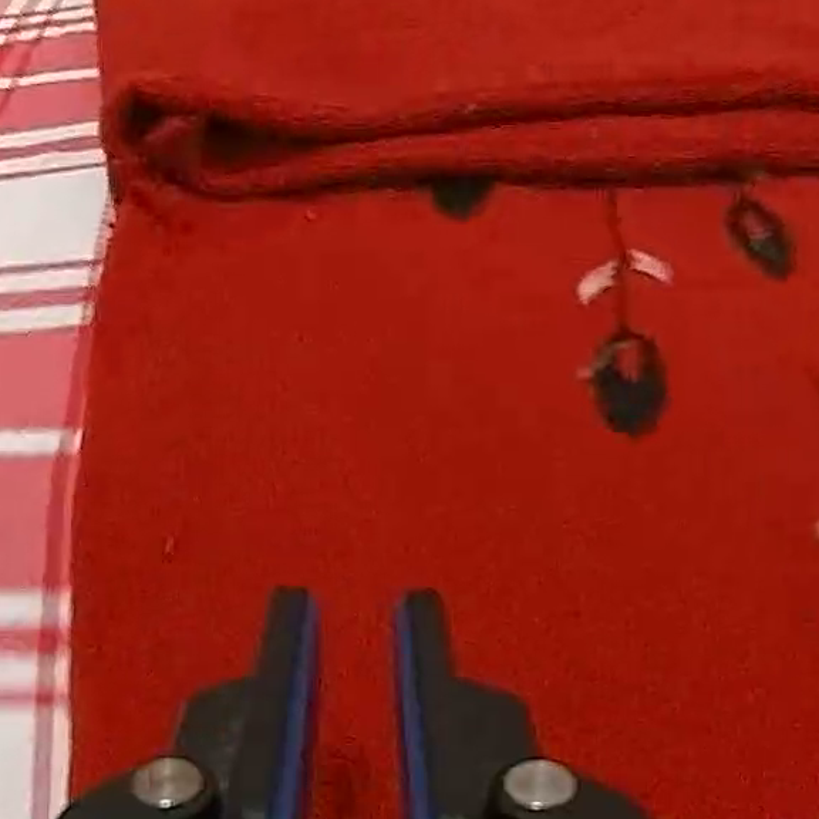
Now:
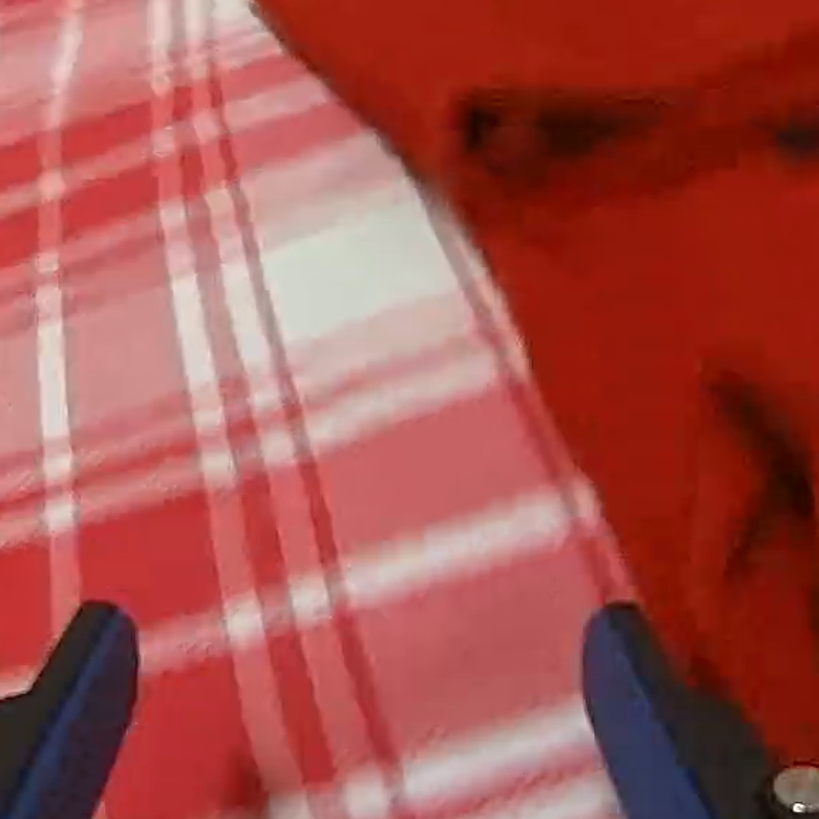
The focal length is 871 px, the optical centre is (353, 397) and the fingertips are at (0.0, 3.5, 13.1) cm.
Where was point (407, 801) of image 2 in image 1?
out of view
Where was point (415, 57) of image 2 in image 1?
[135, 48]
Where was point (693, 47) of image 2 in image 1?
[396, 85]
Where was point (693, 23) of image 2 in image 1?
[413, 65]
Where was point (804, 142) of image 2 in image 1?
[466, 190]
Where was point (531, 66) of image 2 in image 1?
[217, 73]
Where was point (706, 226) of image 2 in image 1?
[315, 242]
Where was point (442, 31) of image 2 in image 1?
[171, 32]
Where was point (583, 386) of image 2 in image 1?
[124, 346]
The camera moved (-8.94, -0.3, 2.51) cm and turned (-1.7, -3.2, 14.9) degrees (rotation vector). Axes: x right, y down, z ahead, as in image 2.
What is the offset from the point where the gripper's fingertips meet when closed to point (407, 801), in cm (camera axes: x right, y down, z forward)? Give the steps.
Same point in image 1: out of view, so can't triangulate
Depth ≈ 13.7 cm
Right of the camera ≈ 0.9 cm
Down from the camera ≈ 6.9 cm
From the fingertips = (right, down, depth) - fingertips = (0.9, 6.9, 13.7) - (0.0, 3.5, 13.1) = (0.9, 3.4, 0.6) cm
Between the fingers? no
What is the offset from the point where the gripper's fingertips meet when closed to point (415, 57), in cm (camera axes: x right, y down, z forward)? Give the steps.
Same point in image 1: (135, 48)
Lens distortion: too large to triangulate
Depth ≈ 20.9 cm
Right of the camera ≈ 1.6 cm
Down from the camera ≈ -8.6 cm
From the fingertips = (right, down, depth) - fingertips = (1.6, -8.6, 20.9) - (0.0, 3.5, 13.1) = (1.6, -12.1, 7.8) cm
Between the fingers? no
